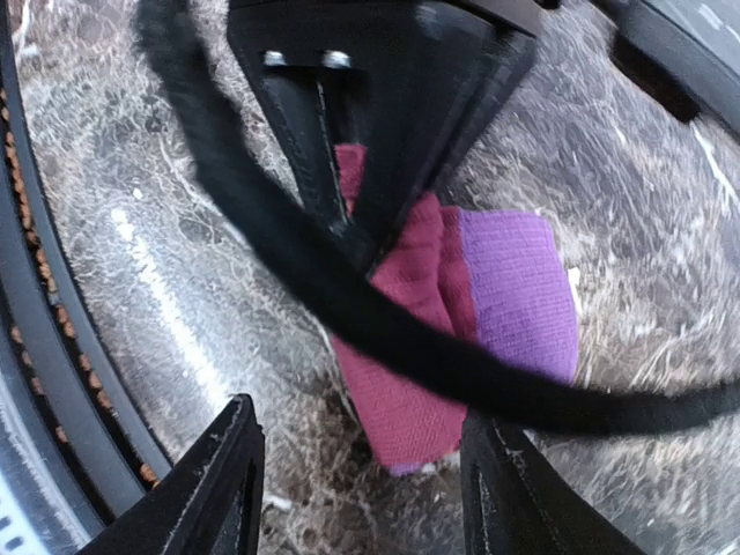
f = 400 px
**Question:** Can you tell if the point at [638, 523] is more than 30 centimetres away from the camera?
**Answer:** No

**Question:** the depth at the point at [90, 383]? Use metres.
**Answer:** Approx. 0.129 metres

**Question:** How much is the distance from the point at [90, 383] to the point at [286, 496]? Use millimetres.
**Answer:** Approx. 89 millimetres

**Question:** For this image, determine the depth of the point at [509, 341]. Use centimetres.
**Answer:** Approx. 12.6 centimetres

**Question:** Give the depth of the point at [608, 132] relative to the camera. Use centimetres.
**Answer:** Approx. 16.7 centimetres

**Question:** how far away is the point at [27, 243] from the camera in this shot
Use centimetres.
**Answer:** Approx. 13.6 centimetres

